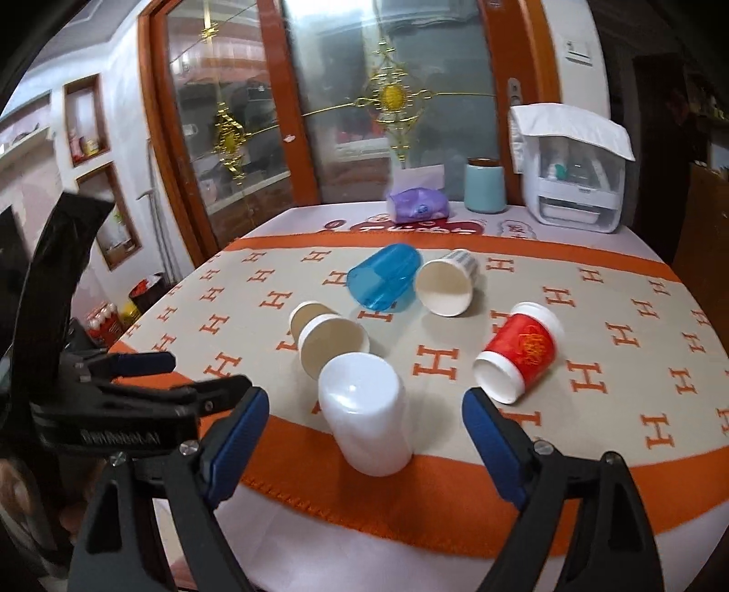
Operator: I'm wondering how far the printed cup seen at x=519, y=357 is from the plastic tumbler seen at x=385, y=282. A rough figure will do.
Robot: 7 in.
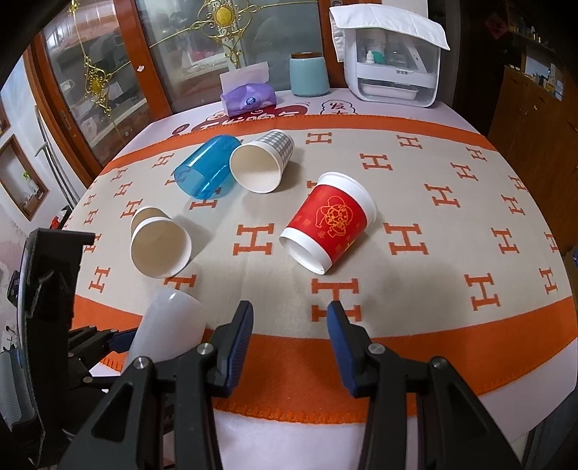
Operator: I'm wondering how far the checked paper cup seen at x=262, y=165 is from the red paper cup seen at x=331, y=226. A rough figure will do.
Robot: 6 in.
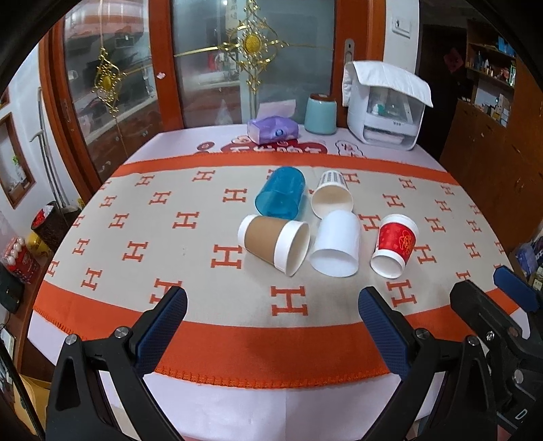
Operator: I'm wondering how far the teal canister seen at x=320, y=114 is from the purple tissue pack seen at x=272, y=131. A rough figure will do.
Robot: 7 in.
